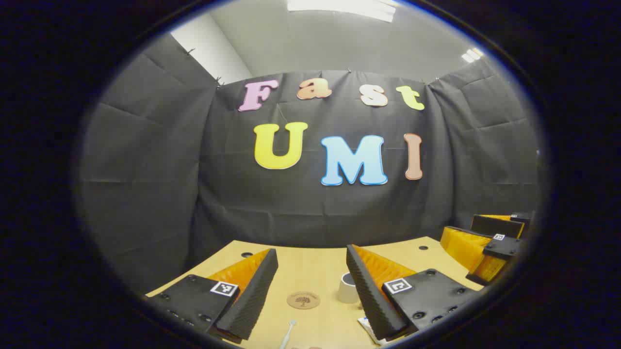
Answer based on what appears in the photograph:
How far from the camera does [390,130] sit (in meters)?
0.944

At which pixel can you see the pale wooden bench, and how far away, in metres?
(310, 263), 0.594 metres

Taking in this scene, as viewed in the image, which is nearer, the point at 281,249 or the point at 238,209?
the point at 281,249

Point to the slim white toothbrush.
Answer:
(287,336)

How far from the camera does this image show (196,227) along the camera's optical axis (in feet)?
2.847

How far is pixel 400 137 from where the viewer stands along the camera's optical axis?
0.927 meters

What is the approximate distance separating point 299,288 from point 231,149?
108.7cm

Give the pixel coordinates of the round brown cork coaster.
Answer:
(303,300)

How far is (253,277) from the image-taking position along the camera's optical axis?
85 millimetres

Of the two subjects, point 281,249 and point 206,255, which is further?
point 206,255

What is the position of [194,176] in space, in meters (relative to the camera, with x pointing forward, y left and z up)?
(0.937, 0.906, 0.002)

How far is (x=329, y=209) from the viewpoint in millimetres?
916

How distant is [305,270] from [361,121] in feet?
3.486

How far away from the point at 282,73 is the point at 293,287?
1.899 m

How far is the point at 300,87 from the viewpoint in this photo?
3.617 ft

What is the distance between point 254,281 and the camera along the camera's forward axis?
0.079 meters

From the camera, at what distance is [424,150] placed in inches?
35.09

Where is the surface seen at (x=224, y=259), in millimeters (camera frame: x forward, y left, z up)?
(525, 401, -432)

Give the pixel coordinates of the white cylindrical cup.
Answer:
(347, 288)

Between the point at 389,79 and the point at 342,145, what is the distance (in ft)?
3.101
